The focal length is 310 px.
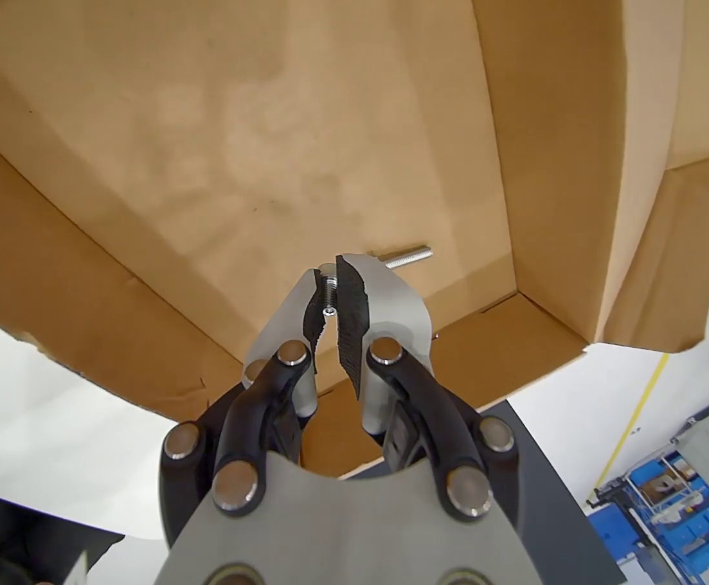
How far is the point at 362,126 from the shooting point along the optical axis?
143 mm

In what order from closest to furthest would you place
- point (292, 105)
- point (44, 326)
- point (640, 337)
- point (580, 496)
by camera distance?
point (44, 326)
point (292, 105)
point (640, 337)
point (580, 496)

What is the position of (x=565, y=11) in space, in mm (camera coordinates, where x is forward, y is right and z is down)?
(92, 71, -95)

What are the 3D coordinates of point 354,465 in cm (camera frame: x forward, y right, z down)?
(20.9, -0.2, 11.6)

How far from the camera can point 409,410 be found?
78 millimetres

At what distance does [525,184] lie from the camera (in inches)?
6.44

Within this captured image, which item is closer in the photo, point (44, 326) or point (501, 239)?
point (44, 326)

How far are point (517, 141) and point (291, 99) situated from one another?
11.2 centimetres

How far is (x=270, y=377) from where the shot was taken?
0.267ft

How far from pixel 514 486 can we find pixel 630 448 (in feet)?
18.052

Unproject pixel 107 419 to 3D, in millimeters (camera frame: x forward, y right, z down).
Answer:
(222, -181, 93)

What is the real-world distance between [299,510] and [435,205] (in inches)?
6.33

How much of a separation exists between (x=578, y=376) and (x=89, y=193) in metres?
2.722

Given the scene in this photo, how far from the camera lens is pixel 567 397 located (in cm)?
235.3

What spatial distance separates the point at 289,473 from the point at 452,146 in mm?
162

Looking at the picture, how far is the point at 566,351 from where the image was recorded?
0.197 m

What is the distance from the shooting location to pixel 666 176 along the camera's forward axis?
9.85 inches

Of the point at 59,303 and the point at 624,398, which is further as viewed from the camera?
the point at 624,398

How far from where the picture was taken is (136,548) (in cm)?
188.7

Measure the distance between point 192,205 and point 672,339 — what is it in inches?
11.20

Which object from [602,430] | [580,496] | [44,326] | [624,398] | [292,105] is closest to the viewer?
[44,326]

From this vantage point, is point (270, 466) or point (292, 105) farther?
point (292, 105)

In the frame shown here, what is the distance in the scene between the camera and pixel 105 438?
0.234 meters
